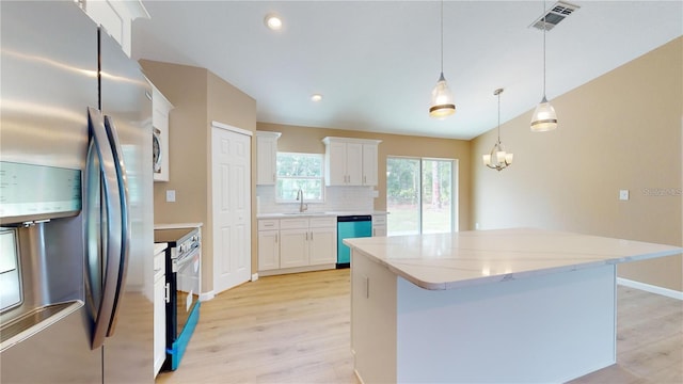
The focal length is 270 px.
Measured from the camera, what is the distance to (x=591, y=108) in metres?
3.80

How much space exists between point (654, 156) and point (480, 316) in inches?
143

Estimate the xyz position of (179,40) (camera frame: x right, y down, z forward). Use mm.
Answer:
(-1536, -1445, 2549)

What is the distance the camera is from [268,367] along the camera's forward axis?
1903 millimetres

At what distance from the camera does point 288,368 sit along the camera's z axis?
1.90 meters

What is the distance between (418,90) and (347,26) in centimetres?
163

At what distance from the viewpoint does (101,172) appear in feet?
2.56

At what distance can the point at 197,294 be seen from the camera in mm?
2537

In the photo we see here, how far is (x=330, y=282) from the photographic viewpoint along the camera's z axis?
3.65 metres

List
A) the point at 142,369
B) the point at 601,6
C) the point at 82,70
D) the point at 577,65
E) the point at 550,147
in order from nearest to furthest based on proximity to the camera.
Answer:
the point at 82,70
the point at 142,369
the point at 601,6
the point at 577,65
the point at 550,147

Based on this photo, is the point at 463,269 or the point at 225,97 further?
the point at 225,97

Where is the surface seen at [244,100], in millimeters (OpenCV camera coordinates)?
(-1283, -1212, 3562)

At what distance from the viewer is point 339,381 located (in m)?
1.77

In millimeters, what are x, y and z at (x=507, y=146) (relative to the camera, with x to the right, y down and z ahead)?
(3176, -868, 5133)

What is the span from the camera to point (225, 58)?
2.85m

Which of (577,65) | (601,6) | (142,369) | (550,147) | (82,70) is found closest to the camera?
(82,70)

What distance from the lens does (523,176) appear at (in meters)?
4.88

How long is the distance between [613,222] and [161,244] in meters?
5.16

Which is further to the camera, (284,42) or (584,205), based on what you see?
(584,205)

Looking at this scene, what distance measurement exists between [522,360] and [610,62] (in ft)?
13.1

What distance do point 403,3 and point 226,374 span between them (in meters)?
3.20

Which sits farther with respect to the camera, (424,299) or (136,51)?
(136,51)

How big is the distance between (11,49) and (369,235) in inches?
165
